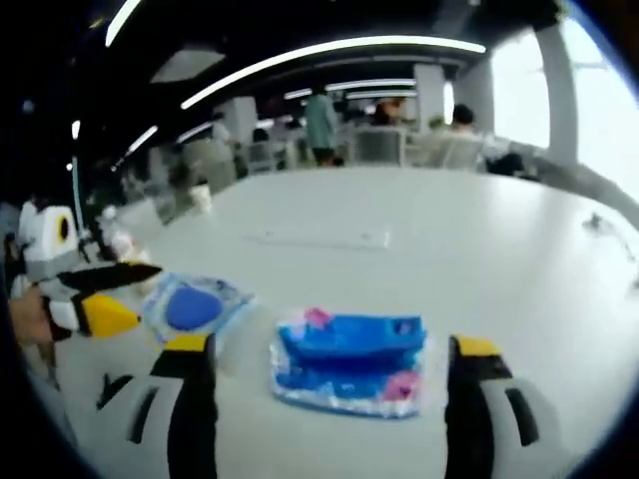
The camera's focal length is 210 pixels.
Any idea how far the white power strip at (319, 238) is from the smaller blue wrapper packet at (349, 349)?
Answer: 24.6 centimeters.
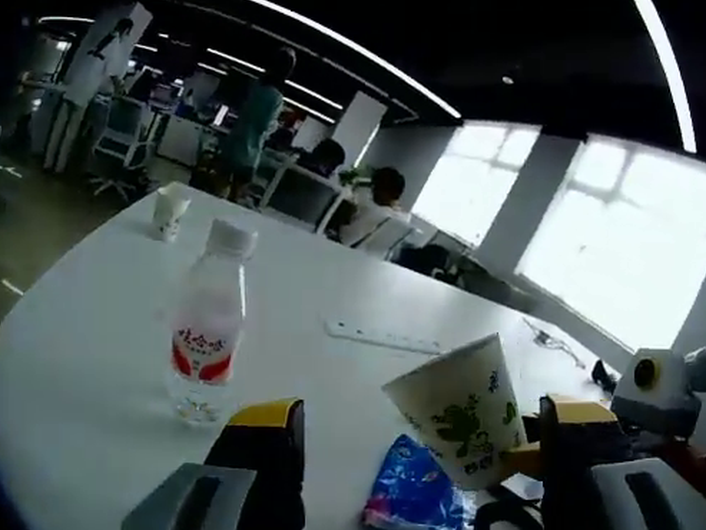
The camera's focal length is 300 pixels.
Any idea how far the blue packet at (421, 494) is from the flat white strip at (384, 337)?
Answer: 34.3 centimeters.
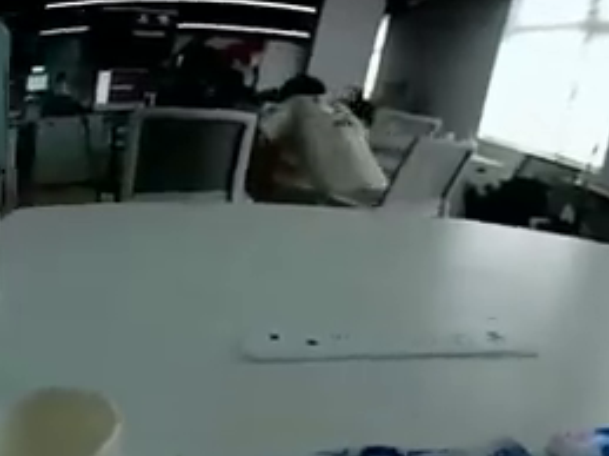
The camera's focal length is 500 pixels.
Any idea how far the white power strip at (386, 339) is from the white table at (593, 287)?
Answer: 47.3 centimeters.
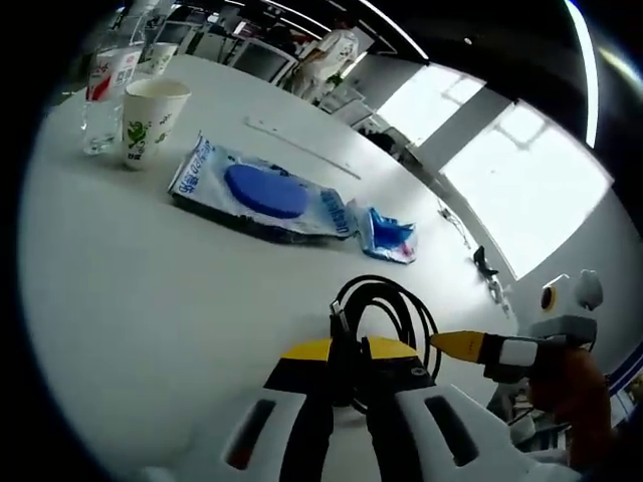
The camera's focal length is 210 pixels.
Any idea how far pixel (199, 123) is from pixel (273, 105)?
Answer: 31.7 centimeters.
